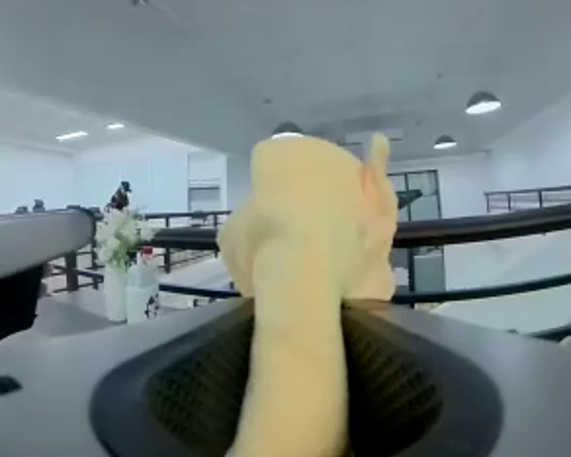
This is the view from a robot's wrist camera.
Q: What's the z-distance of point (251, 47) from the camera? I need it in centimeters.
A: 366.0cm
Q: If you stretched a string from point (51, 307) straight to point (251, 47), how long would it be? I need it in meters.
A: 3.989m
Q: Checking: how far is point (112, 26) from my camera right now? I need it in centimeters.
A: 250.4cm
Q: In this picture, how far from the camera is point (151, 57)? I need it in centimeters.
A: 309.6cm
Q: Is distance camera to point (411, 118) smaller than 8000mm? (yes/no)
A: yes
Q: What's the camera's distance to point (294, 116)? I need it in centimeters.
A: 578.7cm
